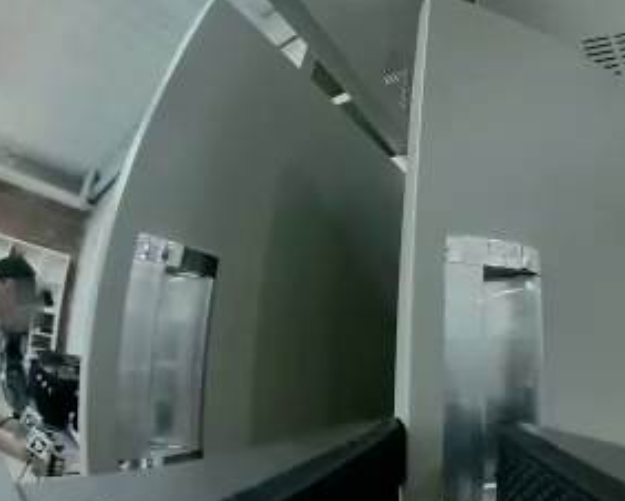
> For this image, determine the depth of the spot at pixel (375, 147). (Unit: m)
I'd say 0.302 m.
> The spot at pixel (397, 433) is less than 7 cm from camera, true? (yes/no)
no
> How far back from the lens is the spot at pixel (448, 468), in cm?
Maybe 9.1 cm.
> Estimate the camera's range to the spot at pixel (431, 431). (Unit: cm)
9.4 cm from the camera.
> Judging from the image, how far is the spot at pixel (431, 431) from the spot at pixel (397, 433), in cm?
Straight line: 1.1 cm.
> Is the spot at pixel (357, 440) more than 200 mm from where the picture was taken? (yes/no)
no
